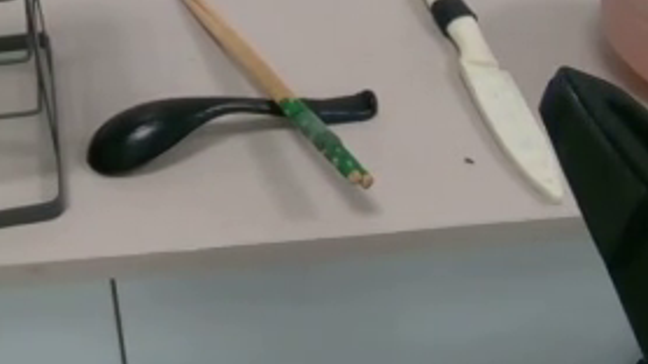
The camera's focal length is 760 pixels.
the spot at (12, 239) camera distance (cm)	35
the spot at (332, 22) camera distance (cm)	51
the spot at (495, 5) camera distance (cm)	54
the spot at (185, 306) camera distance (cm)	40
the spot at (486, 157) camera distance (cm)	42
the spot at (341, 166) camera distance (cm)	37
